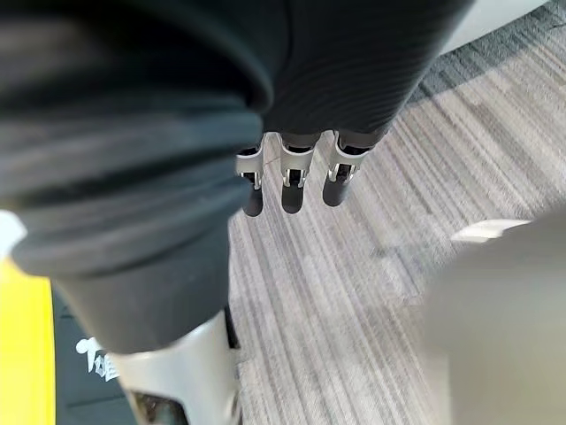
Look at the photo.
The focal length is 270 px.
Question: I want the depth gap: how far behind point column 370, row 78 is point column 340, row 176?
Answer: 8.1 cm

Question: Point column 17, row 32 or point column 265, row 313: which one is farther away from the camera?
Answer: point column 265, row 313

Question: please estimate depth for point column 414, row 165
Answer: 60.1 cm

Question: Check whether the distance from the camera to point column 477, row 164 exceeds 26 cm. (yes/no)
Answer: yes

Question: What distance separates point column 75, row 85 from the camera?
Answer: 4.0 cm

Question: Find the real distance, not the image one, between point column 370, row 78 and point column 340, row 176.
Answer: 8.2 cm

